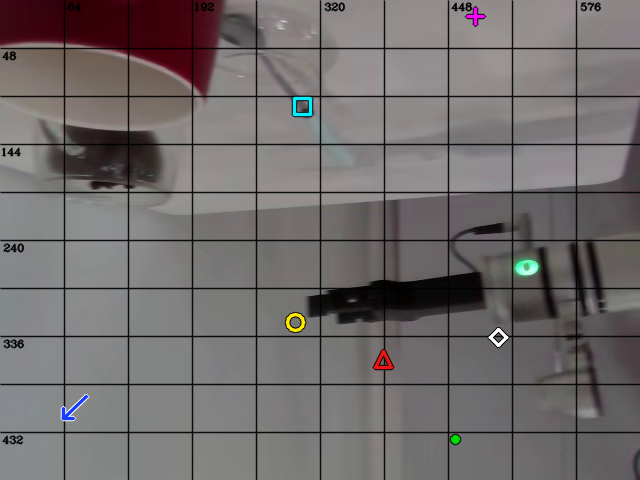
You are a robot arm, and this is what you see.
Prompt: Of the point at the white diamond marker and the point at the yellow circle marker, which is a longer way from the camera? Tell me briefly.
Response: The point at the white diamond marker is more distant.

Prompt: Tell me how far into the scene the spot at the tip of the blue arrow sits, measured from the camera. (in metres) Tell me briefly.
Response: Somewhere near 0.72 metres.

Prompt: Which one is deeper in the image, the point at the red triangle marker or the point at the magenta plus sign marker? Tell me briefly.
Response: The point at the red triangle marker, I'd say.

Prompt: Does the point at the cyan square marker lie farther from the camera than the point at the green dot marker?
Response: no

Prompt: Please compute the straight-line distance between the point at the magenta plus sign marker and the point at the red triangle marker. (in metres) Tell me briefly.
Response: Just about 1.51 metres.

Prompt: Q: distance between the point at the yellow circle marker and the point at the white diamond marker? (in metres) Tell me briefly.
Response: About 0.60 metres, straight-line.

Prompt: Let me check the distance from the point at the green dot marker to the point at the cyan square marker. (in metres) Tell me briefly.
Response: Roughly 1.41 metres.

